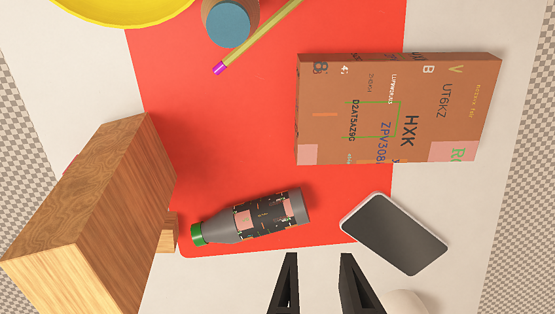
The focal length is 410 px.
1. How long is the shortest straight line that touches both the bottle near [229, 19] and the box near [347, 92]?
6 cm
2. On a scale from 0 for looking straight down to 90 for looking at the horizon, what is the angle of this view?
30 degrees
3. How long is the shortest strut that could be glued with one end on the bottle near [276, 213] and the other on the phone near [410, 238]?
5 cm
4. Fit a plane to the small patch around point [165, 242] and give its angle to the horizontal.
0 degrees
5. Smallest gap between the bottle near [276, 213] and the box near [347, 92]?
4 cm
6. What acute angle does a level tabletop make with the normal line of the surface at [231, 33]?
90 degrees
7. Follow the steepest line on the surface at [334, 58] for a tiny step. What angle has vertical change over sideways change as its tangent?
89 degrees
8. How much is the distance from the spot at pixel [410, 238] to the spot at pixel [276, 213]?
21 cm
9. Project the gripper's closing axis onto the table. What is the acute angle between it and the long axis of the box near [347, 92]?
0 degrees
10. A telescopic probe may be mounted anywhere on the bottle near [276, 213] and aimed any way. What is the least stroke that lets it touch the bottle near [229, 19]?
21 cm
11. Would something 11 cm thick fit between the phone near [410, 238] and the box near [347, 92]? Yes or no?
no
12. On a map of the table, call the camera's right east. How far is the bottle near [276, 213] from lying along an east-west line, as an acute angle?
17 degrees
